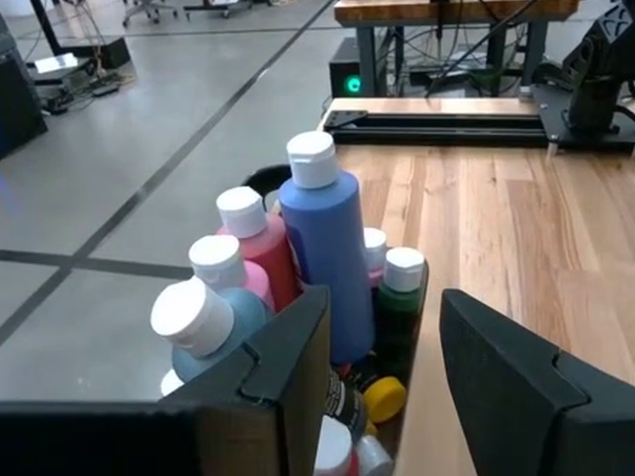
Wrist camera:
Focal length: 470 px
**What's the depth to pixel 205,42? Tell me briefly.**
Relative to the camera, pixel 205,42 sits at a depth of 4.74 meters.

**distance camera the paint bottles @ 311,240
Tell me briefly.**
The depth of the paint bottles @ 311,240 is 0.28 meters.

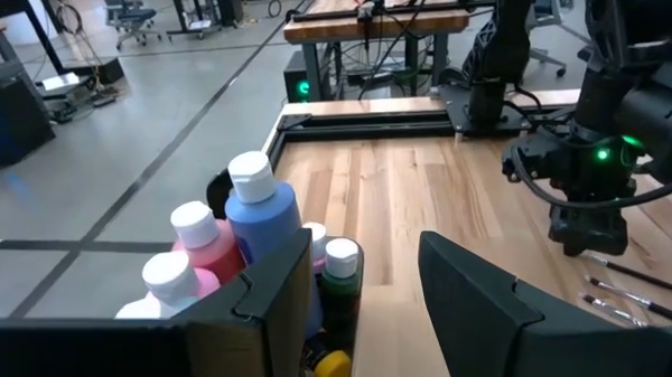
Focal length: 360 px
**What's the depth to pixel 58,228? Tell me briefly.**
Relative to the camera, pixel 58,228 sits at a depth of 1.93 meters.

**distance camera the tray @ 356,292
Tell me briefly.**
The depth of the tray @ 356,292 is 0.31 meters.

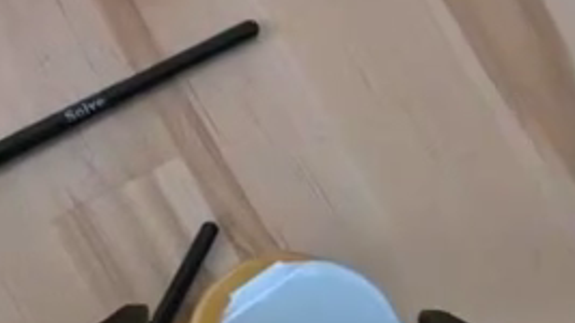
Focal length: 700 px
**What's the depth to pixel 386,151? Tell me briefly.**
Relative to the camera, pixel 386,151 sits at a depth of 0.21 meters.

**distance camera pixel 76,89
Tell me briefly.**
The depth of pixel 76,89 is 0.20 meters.

